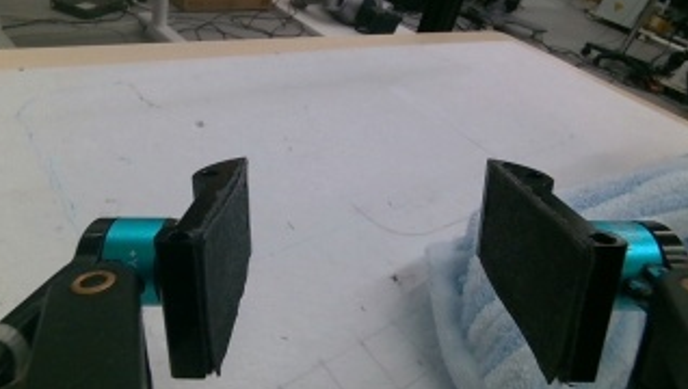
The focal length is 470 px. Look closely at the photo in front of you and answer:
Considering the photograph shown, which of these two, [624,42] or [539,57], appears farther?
[624,42]

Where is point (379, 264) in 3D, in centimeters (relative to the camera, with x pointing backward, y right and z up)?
(-23.2, 1.7, -3.4)

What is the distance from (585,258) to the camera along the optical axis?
7.1cm

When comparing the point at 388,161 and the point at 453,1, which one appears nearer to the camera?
the point at 388,161

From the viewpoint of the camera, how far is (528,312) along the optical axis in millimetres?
87

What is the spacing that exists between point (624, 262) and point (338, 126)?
10.77 inches

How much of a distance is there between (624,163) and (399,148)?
0.719 feet

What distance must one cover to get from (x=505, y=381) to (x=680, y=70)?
11.986 feet

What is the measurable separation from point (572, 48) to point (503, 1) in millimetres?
568

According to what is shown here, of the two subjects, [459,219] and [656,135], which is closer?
[459,219]

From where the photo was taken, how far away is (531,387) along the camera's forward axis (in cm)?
17.2

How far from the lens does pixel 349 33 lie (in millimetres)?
2397

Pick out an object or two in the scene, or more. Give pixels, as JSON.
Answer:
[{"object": "towel", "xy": [684, 206]}]

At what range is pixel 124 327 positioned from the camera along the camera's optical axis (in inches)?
2.21

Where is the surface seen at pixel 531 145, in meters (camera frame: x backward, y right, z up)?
(-0.392, 0.153, 0.040)

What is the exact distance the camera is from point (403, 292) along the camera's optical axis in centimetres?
22.1

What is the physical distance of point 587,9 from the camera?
14.076 ft

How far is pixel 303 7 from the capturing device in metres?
2.568
